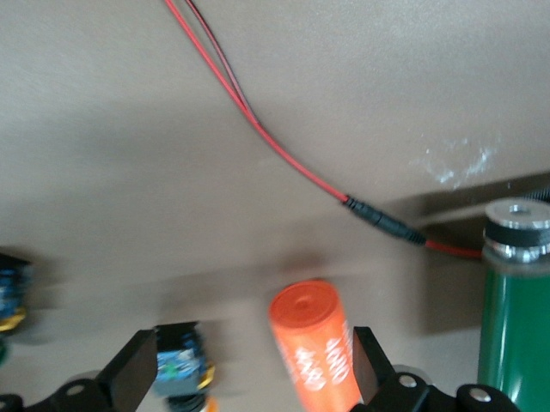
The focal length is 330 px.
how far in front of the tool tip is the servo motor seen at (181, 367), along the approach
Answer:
5.2 centimetres
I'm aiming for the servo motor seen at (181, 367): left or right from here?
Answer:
left
